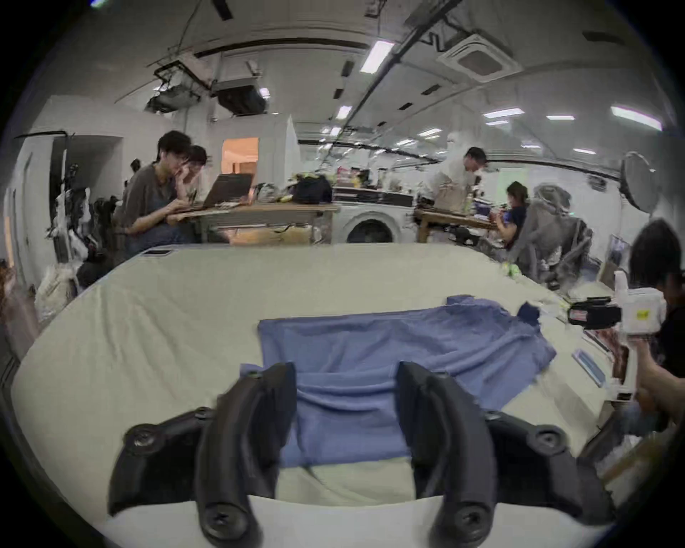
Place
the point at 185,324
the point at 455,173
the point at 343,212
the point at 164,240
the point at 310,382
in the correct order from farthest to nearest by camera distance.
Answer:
the point at 455,173 → the point at 343,212 → the point at 164,240 → the point at 185,324 → the point at 310,382

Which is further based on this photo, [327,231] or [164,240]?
[327,231]

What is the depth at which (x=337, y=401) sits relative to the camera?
240 millimetres

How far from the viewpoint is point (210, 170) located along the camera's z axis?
453.3 centimetres

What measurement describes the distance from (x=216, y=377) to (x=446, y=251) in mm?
1147

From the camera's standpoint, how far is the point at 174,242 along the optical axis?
0.878 meters

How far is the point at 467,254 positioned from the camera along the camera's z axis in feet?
3.364

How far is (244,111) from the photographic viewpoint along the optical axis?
12.956 feet

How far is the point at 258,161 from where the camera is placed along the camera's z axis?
16.203 feet

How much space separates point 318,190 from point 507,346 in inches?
46.00

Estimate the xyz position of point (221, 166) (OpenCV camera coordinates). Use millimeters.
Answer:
(-3505, -3136, 4669)

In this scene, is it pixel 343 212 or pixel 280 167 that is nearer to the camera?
pixel 343 212

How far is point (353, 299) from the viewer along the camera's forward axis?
1.647 feet

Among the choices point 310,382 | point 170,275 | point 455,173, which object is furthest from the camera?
point 455,173

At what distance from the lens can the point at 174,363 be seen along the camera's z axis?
0.243m

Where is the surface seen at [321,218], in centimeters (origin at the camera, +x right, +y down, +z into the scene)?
(-13.1, -34.0, 120.3)

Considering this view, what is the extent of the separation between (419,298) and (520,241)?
44.78 inches

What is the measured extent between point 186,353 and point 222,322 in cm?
10.6

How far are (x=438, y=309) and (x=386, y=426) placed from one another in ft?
1.020

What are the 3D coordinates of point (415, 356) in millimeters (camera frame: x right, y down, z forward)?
(128, 144, 326)

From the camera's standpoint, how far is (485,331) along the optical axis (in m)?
0.381

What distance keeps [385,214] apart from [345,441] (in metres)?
1.320

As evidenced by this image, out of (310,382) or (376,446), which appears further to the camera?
(310,382)
